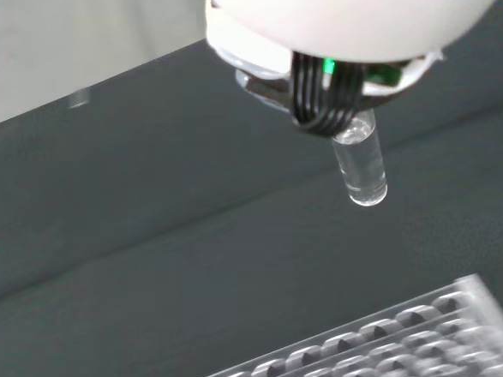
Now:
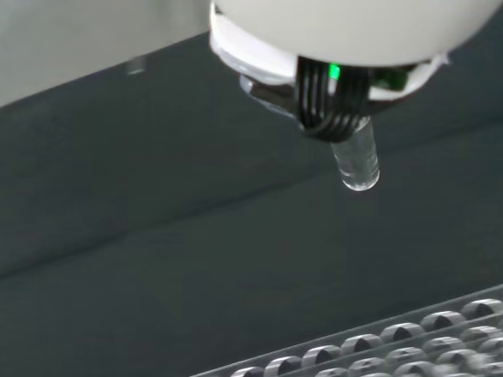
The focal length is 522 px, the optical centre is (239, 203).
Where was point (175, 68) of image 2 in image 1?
[121, 98]
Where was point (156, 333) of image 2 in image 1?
[112, 361]
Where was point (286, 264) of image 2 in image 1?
[236, 281]
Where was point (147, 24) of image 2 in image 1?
[92, 56]
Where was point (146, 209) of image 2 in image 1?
[98, 238]
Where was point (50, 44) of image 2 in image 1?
out of view
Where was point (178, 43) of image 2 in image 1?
[124, 72]
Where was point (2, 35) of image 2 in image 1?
out of view
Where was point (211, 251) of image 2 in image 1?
[163, 274]
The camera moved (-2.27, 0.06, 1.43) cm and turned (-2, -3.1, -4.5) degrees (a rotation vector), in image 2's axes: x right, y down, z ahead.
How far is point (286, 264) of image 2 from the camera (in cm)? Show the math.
Same point in image 1: (236, 281)
Lens distortion: small
Corrected for the turn = (236, 281) rotated by (2, 3.1, 4.5) degrees = (259, 263)
Disparity in x = 259 - 286 = -27 px
Pixels from centre = 259 - 239 = 20 px
Depth = (focal length × move right - pixels from centre × move ahead) / disparity = (522 × (-2.27) - 20 × 1.43) / (-27) = (-1184.94 - 28.6) / (-27) = -1213.54 / (-27) = 44.9 cm
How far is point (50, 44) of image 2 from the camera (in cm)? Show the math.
Same point in image 1: out of view, so can't triangulate
Depth by eye ≈ 85.2 cm
